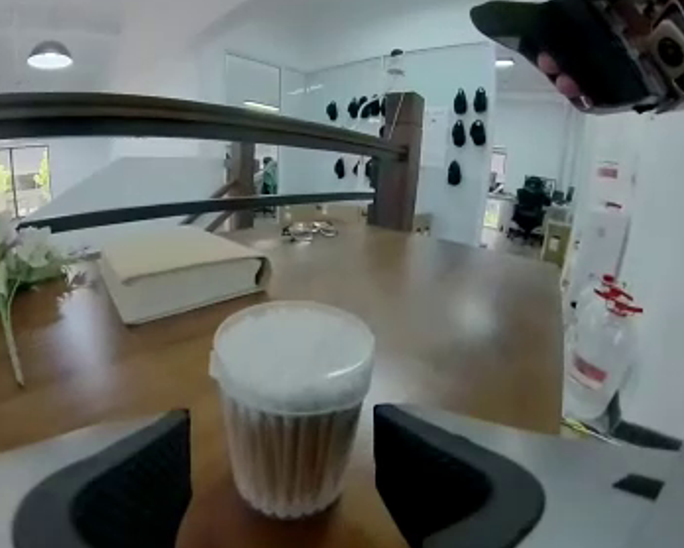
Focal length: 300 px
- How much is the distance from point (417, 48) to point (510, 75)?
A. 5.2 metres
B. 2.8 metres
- B
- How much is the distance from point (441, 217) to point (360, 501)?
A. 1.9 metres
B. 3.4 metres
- B
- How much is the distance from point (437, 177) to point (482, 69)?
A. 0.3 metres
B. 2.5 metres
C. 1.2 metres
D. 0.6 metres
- C
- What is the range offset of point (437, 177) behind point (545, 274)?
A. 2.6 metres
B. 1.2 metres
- A
